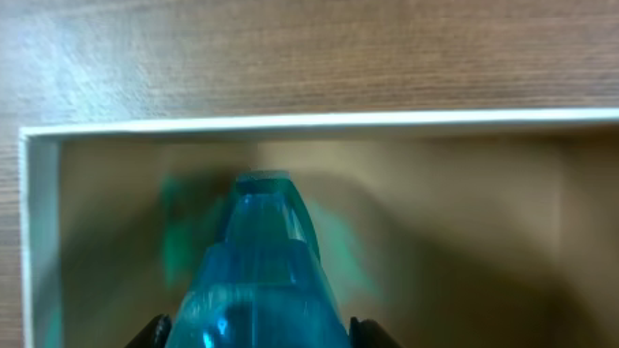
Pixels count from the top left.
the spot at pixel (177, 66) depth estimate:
21.3 cm
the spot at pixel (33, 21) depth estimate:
21.7 cm
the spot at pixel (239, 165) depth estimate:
21.1 cm
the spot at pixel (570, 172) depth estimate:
20.1 cm
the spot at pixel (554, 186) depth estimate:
20.3 cm
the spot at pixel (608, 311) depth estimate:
17.5 cm
